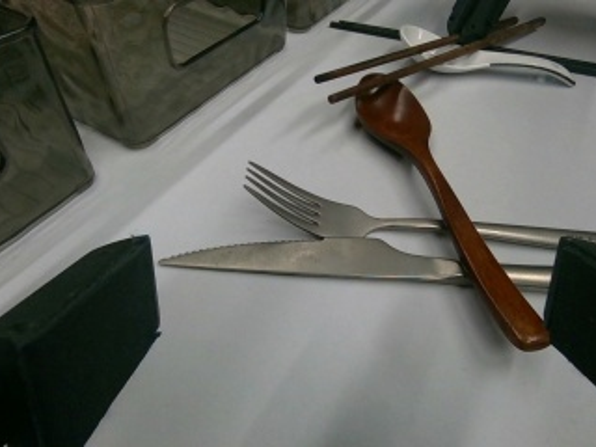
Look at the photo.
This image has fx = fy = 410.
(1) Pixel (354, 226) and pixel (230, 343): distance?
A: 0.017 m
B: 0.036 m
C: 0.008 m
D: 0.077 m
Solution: D
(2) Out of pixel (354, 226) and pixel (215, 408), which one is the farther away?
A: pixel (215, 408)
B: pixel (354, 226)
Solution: B
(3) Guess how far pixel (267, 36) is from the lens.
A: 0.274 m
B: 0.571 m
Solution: A
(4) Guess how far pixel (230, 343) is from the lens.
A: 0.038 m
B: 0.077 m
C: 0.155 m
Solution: C
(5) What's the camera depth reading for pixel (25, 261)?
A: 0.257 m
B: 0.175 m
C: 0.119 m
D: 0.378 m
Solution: B
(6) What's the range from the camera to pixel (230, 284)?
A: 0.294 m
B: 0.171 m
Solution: B
